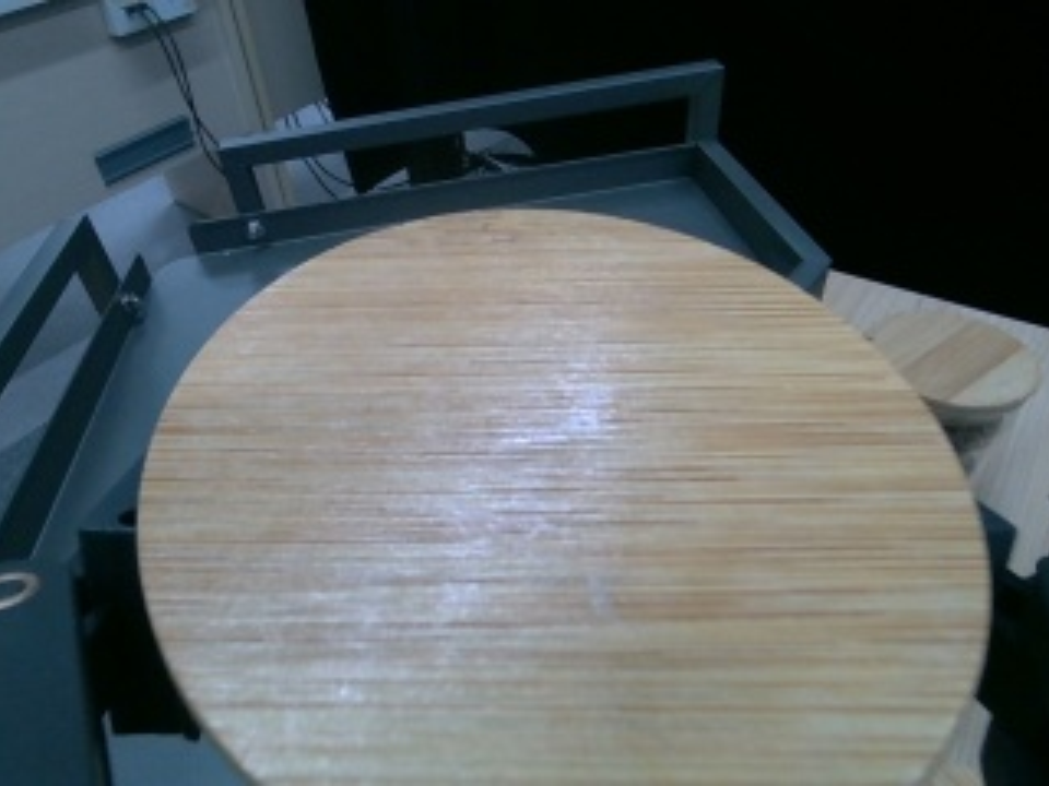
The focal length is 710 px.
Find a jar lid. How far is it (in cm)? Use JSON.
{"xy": [965, 365], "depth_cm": 29.9}
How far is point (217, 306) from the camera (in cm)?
35.4
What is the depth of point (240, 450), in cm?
7.2
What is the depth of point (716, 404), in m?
0.07
